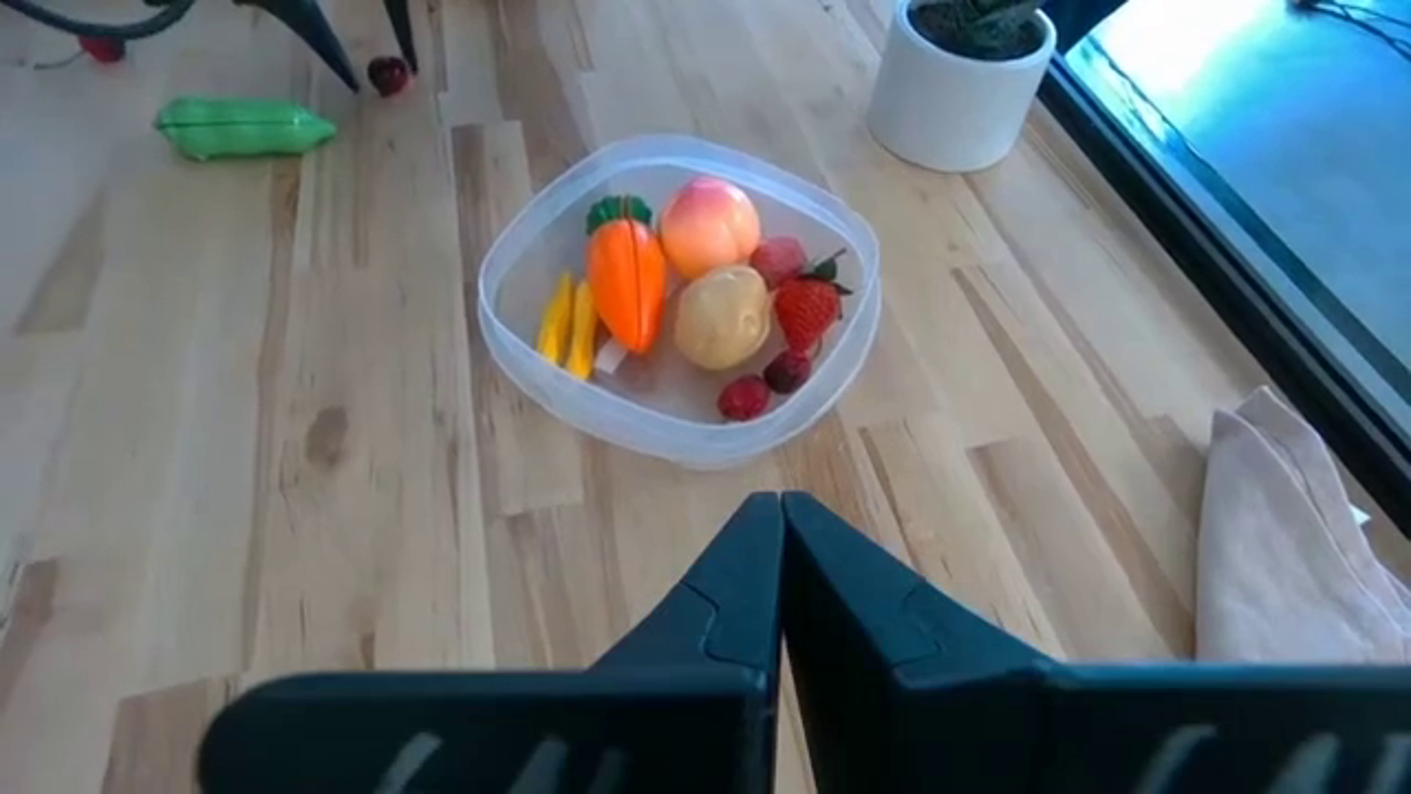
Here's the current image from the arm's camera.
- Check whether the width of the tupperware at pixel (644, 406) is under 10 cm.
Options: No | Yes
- No
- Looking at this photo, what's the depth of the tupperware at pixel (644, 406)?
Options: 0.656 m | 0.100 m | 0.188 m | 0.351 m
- 0.351 m
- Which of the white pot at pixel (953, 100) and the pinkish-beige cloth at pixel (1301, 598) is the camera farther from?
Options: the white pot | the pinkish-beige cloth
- the white pot
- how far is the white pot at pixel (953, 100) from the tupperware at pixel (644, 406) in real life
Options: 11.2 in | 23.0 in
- 11.2 in
